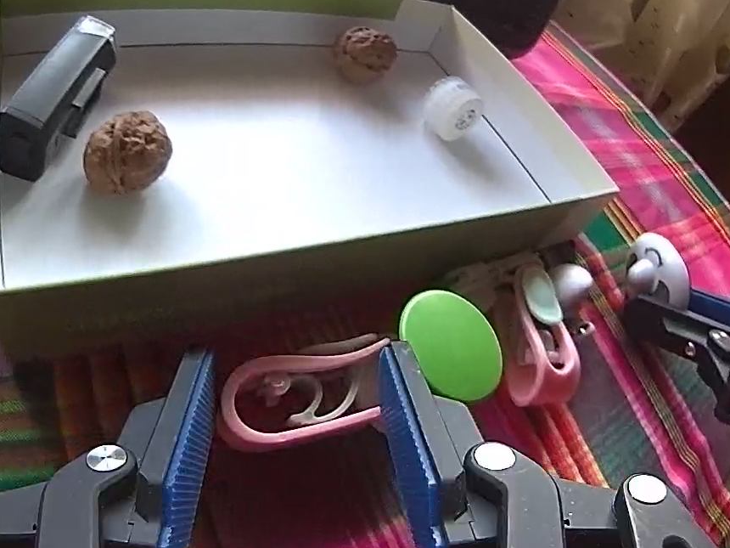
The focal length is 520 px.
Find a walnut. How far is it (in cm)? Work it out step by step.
Position in the image: (126, 157)
Edges: (83, 167), (169, 138)
Apparent span = √((169 − 83)² + (167 − 138)²) = 91 px
Real span ≈ 2.8 cm
Distance from the camera = focal length × real span / apparent span = 520 × 2.8 / 91 = 16.0 cm
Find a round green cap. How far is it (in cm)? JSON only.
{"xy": [456, 345], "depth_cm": 13.0}
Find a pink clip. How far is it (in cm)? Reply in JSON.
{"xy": [272, 375], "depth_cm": 13.2}
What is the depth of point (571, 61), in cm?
40.5
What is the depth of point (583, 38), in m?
0.700
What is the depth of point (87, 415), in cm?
12.0
